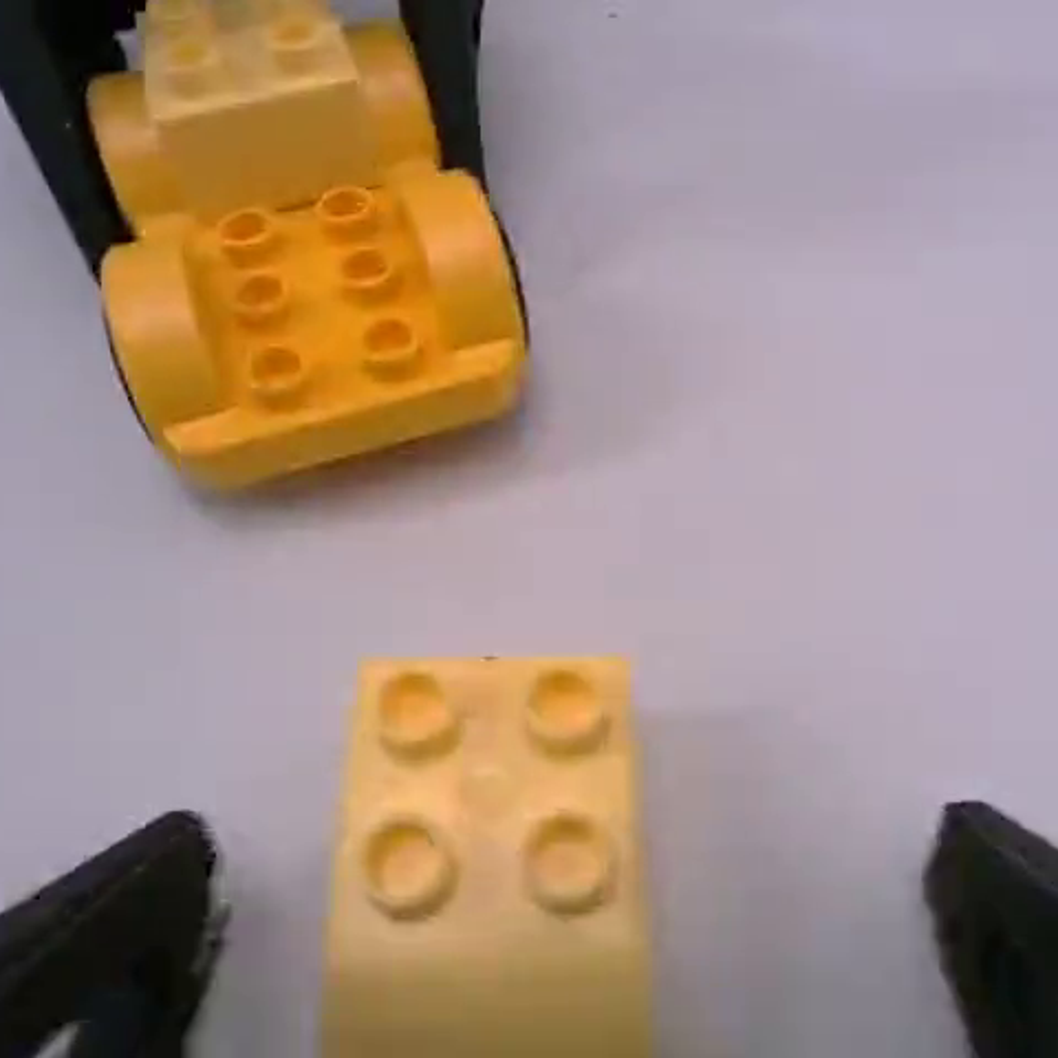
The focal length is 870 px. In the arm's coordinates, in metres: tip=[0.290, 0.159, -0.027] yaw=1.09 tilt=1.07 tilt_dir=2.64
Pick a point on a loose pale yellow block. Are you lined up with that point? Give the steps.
Loose pale yellow block: at (486, 862)
Where the gripper would land if it went straight down: (577, 856)
Error right in the picture ≈ -0.009 m
Error up in the picture ≈ -0.005 m
Picture right, in the arm's axes = (cos(yaw), sin(yaw)) = (cos(1.09), sin(1.09)) = (0.462, 0.887)
Picture up, in the arm's axes = (-sin(yaw), cos(yaw)) = (-0.887, 0.462)
Move = error right · picture right + error up · picture up = -0.009 · (0.462, 0.887) + (-0.005) · (-0.887, 0.462) = (0.000, -0.010) m
Target = tip + move = (0.290, 0.159) + (0.000, -0.010) = (0.290, 0.149) m
Distance to move = √(0.000² + (-0.010)²) = 0.010 m
Lined up (within 0.02 m)? 0.010 < 0.02, so yes
